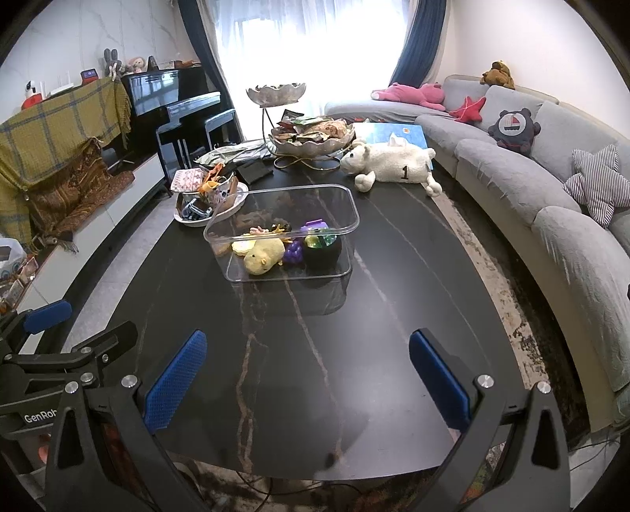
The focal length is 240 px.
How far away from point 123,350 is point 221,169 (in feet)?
1.871

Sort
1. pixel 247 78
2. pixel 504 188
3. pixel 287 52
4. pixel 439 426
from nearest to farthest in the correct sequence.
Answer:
pixel 439 426
pixel 504 188
pixel 287 52
pixel 247 78

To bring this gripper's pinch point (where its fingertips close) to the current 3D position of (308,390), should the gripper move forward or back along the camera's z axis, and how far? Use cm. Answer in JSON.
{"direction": "forward", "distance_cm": 12.9}

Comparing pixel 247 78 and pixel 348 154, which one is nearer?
pixel 348 154

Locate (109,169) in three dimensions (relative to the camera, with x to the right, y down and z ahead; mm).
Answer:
(-1438, -631, 1224)

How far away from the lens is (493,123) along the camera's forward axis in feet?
3.912

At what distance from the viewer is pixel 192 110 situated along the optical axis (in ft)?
5.351

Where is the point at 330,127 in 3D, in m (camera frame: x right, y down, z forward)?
(0.069, -0.401, 0.674)

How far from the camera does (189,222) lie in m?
0.522

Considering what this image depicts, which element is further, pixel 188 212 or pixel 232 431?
pixel 188 212

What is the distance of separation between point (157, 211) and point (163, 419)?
189.5 centimetres

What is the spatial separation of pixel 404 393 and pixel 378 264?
22.5 cm

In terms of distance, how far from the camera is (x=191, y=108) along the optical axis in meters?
1.598

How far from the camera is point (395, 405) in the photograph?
9.05 inches

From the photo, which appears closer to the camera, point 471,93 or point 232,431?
point 232,431

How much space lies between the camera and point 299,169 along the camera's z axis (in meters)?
0.745

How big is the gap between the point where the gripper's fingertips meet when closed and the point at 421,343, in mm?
61

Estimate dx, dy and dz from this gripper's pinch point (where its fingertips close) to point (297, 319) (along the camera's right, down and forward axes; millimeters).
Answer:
(-16, 53, 209)

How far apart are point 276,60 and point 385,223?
8.696ft

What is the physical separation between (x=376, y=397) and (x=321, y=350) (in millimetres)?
95

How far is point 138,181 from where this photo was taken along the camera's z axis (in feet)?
4.251

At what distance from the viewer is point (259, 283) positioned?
0.395m

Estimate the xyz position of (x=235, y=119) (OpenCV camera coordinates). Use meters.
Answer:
(-0.832, -1.568, 2.353)

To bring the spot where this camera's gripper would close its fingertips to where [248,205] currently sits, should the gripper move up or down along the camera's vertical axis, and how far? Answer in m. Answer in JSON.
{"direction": "up", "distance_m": 0.137}

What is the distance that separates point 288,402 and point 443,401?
0.739 feet

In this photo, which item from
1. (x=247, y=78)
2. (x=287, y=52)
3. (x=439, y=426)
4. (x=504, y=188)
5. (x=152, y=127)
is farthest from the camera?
(x=247, y=78)

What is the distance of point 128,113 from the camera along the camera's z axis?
1.191 meters
